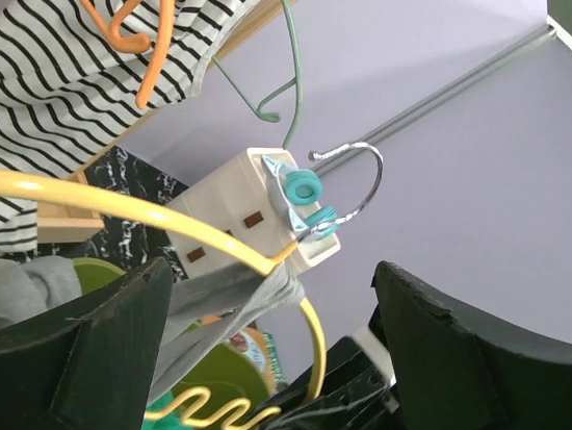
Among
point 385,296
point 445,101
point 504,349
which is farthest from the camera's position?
point 445,101

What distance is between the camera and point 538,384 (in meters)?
0.06

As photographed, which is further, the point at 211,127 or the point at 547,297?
the point at 211,127

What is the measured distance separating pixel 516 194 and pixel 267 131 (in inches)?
23.12

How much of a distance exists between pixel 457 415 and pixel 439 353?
0.01 metres

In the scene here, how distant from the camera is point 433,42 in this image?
3.040ft

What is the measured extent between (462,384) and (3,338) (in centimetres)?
9.3

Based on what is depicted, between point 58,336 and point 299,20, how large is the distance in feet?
2.66

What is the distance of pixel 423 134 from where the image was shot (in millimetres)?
1063

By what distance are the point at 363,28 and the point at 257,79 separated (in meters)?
0.24

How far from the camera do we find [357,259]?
103.9cm

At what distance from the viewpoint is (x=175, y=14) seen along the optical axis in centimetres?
40.8

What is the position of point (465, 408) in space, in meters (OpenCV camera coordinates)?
(0.038, 0.041, 0.085)

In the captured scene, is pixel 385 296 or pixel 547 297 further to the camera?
pixel 547 297

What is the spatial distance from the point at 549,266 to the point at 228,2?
0.79 meters

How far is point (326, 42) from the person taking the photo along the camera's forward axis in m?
0.84

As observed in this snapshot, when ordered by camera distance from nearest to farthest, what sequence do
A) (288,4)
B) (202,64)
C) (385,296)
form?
(385,296) → (288,4) → (202,64)

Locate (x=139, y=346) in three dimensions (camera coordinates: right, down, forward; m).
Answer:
(-0.044, 0.039, 0.119)

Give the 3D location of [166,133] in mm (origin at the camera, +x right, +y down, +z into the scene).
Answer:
(-269, -183, 911)

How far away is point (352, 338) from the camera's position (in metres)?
0.38

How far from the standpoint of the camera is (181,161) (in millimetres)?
999

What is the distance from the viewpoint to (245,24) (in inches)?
20.87

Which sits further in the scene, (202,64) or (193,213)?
(193,213)
